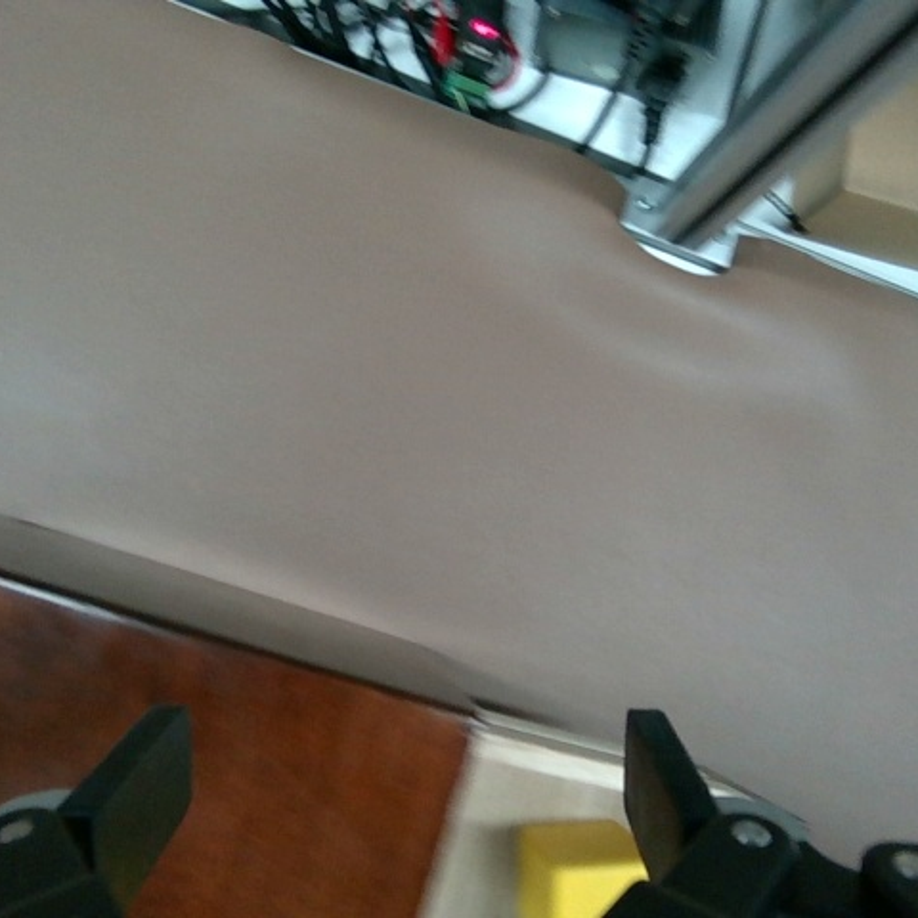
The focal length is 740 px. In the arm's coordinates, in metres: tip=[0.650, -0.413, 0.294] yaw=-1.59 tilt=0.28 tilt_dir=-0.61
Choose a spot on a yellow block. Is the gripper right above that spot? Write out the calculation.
Yellow block: at (584, 871)
Spot straight below the gripper: (383, 689)
Offset right in the image ~ 0.115 m
Offset up in the image ~ -0.123 m
Image right, in the arm's axes = (cos(yaw), sin(yaw)) = (cos(-1.59), sin(-1.59)) = (-0.019, -1.000)
Image up, in the arm's axes = (-sin(yaw), cos(yaw)) = (1.000, -0.019)
Move = offset right * image right + offset up * image up = 0.115 * (-0.019, -1.000) + (-0.123) * (1.000, -0.019) = (-0.125, -0.113) m
New position = tip + move = (0.650, -0.413) + (-0.125, -0.113) = (0.525, -0.526) m
Distance to move = sqrt((-0.125)**2 + (-0.113)**2) = 0.169 m
Lined up (within 0.02 m)? 0.169 >= 0.02, so no
